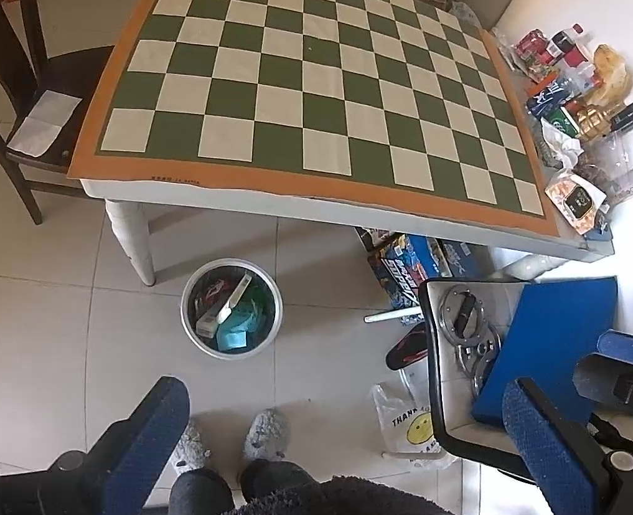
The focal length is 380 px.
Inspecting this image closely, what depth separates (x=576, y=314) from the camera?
78.3 cm

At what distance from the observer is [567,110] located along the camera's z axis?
0.760m

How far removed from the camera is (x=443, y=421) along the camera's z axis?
2.612 ft

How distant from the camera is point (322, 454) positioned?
3.525 feet

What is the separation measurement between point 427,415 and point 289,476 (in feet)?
2.008

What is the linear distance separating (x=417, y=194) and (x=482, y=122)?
0.301 m

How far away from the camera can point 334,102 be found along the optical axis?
23.16 inches

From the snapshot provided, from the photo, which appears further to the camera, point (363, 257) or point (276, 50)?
point (363, 257)

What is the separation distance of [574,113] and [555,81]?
11.2 cm

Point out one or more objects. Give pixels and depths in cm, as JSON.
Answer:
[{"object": "white trash bin", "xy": [231, 309], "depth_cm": 88.1}, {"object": "blue cushion", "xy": [553, 343], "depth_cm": 77.8}, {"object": "plastic bag", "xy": [409, 424], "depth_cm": 113.0}]

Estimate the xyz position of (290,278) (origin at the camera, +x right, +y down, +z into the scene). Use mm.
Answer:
(-83, 68, 1229)

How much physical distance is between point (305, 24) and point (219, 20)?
168mm

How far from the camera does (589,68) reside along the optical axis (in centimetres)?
63.4

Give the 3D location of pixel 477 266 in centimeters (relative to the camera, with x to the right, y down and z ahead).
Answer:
(51.8, 2.9, 115.4)

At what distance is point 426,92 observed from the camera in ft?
2.238

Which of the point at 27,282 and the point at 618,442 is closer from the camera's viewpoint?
the point at 618,442

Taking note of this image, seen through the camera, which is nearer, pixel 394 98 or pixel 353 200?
pixel 353 200

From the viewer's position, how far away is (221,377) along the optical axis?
3.499ft
